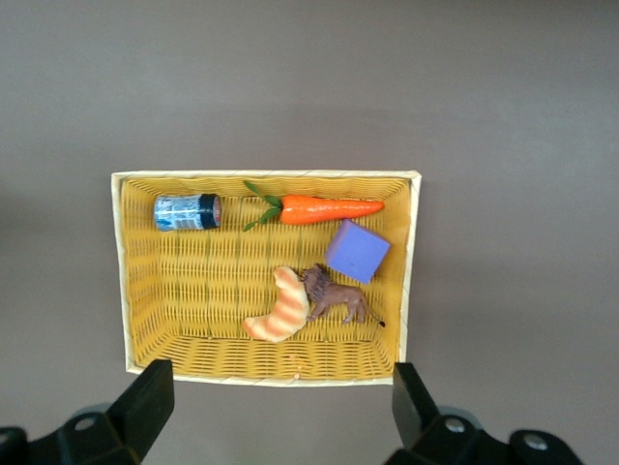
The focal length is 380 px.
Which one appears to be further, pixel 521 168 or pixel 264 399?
pixel 264 399

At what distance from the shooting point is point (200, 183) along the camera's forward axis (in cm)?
48.8

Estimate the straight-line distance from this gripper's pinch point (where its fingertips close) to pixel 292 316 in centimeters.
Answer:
36.6

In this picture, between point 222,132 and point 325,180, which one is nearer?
point 325,180

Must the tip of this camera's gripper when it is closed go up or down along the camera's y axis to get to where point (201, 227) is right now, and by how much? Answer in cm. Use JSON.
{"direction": "up", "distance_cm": 6.9}

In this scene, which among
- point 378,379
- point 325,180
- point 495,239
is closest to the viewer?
point 325,180

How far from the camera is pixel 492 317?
56.0 centimetres

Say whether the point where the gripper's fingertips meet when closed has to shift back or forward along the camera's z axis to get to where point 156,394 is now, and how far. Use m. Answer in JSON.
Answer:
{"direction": "back", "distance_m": 0.031}

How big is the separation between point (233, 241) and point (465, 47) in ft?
1.362

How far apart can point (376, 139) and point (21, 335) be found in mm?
613

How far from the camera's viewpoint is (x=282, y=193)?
509mm

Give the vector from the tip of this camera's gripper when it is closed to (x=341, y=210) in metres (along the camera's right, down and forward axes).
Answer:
(0.052, -0.091, 0.347)

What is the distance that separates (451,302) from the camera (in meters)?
0.556

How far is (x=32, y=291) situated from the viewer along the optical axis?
1.841ft

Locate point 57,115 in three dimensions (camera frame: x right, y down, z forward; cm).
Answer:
(-35.6, -16.5, 51.9)

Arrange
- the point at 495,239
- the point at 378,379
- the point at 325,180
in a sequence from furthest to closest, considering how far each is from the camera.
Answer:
the point at 495,239
the point at 378,379
the point at 325,180

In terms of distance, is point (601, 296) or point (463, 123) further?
point (601, 296)

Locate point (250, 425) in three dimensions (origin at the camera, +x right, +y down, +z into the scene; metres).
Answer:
(-0.098, 0.307, 0.597)

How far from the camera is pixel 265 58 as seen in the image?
0.503 meters

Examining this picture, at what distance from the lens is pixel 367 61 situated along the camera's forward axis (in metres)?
0.502

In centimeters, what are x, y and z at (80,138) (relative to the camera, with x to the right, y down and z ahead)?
(-32.6, -13.5, 52.3)

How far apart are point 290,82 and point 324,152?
0.104m

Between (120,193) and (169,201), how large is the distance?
6.0cm

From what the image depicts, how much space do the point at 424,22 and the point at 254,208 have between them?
33.9 centimetres

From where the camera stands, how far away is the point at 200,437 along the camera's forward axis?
1.976 ft

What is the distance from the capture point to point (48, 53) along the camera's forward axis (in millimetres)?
505

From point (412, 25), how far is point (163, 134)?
369mm
